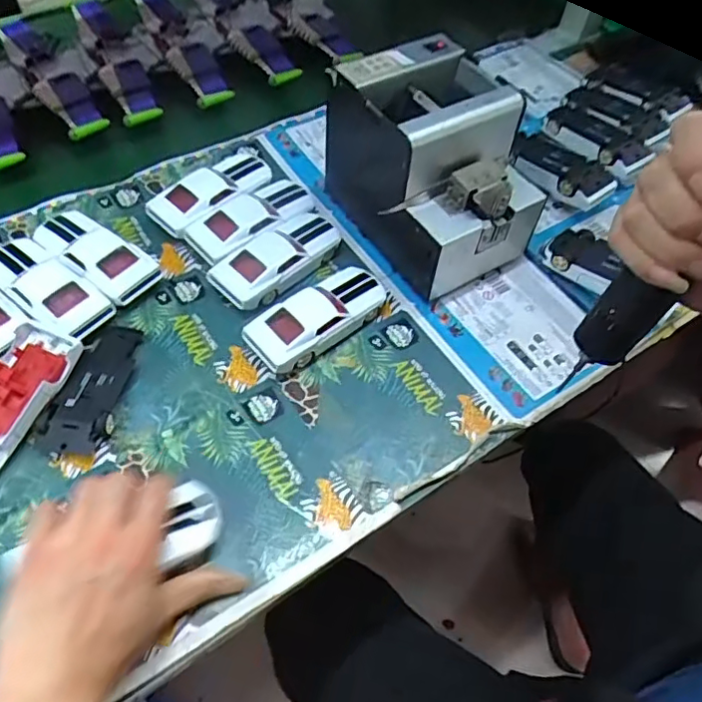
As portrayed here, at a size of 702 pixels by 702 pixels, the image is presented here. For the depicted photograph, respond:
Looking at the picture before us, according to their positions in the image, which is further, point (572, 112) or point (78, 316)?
point (572, 112)

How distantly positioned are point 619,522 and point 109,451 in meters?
0.552

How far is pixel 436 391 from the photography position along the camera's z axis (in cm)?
49.8

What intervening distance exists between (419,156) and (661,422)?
1157 millimetres

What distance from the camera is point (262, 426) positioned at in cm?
47.1

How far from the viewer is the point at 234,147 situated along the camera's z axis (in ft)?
2.228

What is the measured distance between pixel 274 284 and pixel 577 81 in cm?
46.0

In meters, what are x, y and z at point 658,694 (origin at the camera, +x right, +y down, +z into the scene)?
(0.254, 0.283, 0.481)

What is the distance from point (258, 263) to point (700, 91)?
1.950ft

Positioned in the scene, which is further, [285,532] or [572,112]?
[572,112]

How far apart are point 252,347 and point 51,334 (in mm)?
162

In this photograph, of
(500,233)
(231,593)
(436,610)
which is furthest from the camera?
(436,610)

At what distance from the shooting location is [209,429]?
18.45 inches

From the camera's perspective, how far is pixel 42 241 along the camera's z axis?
0.542 meters

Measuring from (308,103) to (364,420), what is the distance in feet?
1.553

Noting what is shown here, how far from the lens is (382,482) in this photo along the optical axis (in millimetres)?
448

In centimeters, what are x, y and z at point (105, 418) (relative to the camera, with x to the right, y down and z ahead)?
(-19.0, 5.2, 45.0)

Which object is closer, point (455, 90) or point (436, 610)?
point (455, 90)

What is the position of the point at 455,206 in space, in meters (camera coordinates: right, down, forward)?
(0.090, -0.124, 0.503)

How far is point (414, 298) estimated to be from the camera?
55.1cm

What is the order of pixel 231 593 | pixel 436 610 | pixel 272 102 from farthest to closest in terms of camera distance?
pixel 436 610 → pixel 272 102 → pixel 231 593

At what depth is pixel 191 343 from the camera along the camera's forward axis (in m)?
0.517

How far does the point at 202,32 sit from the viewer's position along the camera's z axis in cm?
77.8
